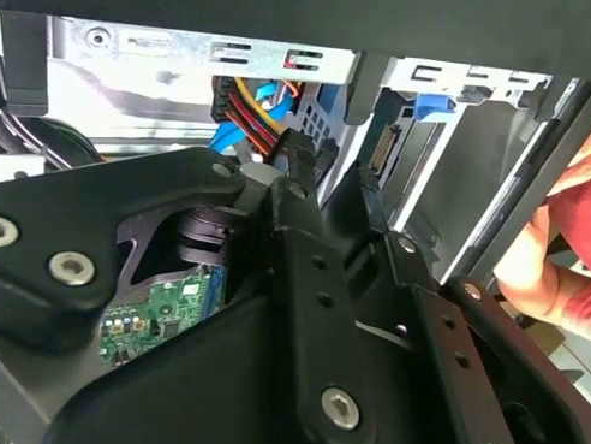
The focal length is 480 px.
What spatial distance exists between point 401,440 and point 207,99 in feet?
0.938

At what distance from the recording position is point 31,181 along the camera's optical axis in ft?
0.267

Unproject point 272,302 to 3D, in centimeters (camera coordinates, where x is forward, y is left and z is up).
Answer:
(8.8, 0.4, -1.5)

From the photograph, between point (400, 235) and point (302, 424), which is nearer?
point (302, 424)

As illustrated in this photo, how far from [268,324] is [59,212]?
4.0 cm

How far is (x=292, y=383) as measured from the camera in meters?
0.068

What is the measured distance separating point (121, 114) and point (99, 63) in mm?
207

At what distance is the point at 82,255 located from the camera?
74mm

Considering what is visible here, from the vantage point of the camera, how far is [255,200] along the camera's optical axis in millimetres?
118

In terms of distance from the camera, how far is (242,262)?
11.4 cm

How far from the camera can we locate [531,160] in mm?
219

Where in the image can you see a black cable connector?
[298, 154]

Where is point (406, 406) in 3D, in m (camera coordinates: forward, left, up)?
(0.081, -0.019, -0.031)

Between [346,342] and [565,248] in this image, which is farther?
[565,248]

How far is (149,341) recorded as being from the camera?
0.448 metres

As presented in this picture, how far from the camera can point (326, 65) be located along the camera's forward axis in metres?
0.140

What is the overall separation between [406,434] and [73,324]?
5.3 centimetres

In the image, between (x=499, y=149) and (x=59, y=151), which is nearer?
(x=59, y=151)
